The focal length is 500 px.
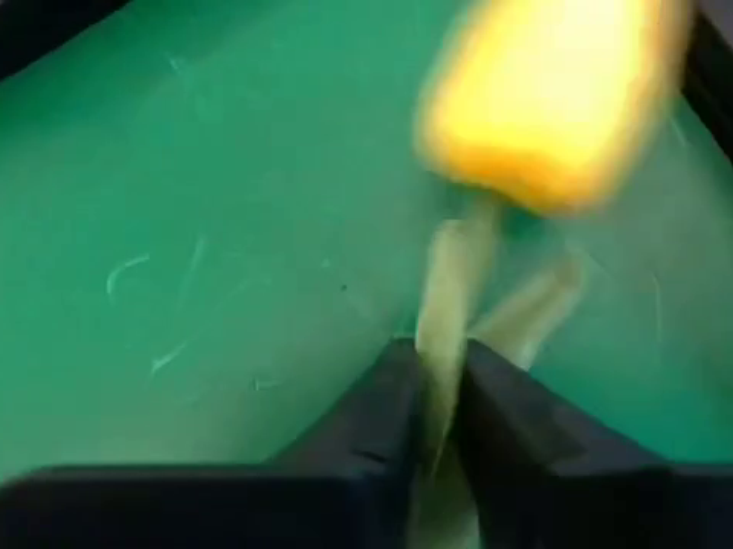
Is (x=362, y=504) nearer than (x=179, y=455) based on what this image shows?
Yes

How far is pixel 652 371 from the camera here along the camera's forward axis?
0.335ft

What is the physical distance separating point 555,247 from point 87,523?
0.320ft

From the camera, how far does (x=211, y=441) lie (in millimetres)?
114

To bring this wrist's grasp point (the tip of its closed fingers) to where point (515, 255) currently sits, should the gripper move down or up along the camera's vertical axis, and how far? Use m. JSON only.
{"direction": "up", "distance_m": 0.022}

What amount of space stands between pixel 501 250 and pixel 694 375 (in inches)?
1.89

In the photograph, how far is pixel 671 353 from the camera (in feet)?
0.335

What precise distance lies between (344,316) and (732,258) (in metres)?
0.087

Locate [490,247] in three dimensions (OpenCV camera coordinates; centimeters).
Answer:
(2.8, -0.6, 10.9)

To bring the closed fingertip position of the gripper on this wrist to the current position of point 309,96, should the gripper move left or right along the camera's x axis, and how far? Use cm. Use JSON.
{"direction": "left", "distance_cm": 3.0}

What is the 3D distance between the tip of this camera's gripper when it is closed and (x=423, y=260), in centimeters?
2.1

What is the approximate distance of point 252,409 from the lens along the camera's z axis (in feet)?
0.372

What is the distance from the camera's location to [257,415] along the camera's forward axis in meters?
0.113

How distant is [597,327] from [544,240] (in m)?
0.022

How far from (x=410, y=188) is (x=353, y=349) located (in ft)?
0.127

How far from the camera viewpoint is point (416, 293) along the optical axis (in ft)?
0.360

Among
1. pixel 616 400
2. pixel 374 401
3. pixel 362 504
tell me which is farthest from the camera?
pixel 616 400

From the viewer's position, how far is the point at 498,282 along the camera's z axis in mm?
109

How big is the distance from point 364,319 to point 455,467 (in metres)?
0.036

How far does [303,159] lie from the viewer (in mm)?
118

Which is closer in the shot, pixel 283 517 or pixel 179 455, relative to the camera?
pixel 283 517

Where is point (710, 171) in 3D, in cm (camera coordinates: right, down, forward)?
(7.8, -2.3, 10.7)

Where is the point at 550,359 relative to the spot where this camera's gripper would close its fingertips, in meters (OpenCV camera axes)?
(0.024, 0.001, -0.002)

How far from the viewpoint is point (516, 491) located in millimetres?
69

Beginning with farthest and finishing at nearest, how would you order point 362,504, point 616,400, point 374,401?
point 616,400 > point 374,401 > point 362,504

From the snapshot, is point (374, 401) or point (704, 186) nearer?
point (374, 401)

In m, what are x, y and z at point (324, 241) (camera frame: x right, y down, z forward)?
(-0.009, -0.008, 0.115)
